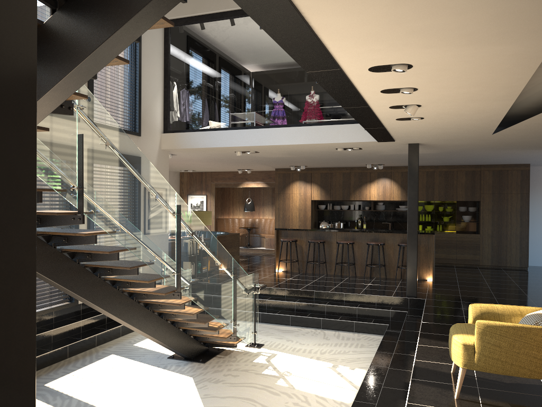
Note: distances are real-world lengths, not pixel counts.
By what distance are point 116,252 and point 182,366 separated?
8.60 feet

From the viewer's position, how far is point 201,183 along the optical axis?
16.2 metres

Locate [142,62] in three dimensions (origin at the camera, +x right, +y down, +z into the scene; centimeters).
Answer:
(-243, -280, 890)

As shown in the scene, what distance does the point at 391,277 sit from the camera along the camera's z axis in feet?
33.9

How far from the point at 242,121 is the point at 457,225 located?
19478mm

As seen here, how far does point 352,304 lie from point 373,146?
293 cm

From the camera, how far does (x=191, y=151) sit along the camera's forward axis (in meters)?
9.83

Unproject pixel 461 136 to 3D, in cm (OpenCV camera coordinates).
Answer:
(302, -115, 743)

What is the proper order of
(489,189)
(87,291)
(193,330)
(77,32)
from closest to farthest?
(77,32)
(87,291)
(193,330)
(489,189)

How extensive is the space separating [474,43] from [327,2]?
4.04 ft

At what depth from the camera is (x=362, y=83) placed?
422 centimetres

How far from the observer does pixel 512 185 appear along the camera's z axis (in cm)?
1209

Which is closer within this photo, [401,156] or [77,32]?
[77,32]

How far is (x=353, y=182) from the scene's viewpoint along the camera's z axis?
1350cm

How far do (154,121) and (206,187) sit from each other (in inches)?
271

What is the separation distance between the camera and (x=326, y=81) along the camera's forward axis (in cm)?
410

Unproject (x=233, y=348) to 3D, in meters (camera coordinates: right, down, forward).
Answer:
(-0.56, 2.06, 6.96)

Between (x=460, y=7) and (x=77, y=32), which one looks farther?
(x=460, y=7)

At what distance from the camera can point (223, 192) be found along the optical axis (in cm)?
1654

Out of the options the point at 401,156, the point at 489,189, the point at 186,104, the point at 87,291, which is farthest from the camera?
the point at 186,104

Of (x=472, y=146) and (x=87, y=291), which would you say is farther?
(x=472, y=146)

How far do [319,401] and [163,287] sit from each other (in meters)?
2.12

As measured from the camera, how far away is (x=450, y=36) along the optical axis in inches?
119
